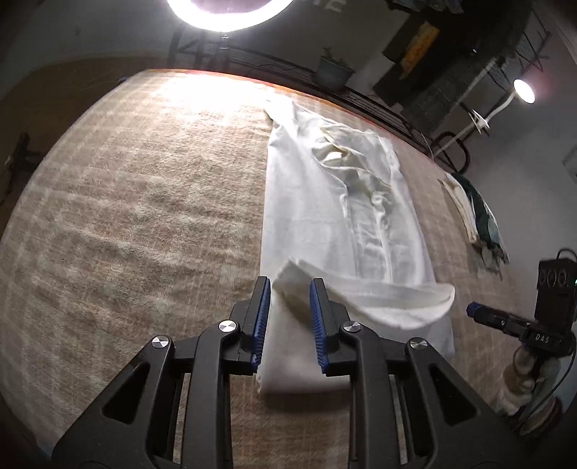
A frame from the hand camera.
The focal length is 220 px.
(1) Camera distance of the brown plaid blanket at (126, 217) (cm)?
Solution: 16.4 cm
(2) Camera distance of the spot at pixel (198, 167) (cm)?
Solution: 21.8 cm
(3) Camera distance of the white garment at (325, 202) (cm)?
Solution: 23.9 cm
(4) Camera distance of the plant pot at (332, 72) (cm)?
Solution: 67.7 cm
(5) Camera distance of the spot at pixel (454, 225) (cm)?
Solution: 36.4 cm
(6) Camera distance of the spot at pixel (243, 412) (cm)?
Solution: 11.7 cm
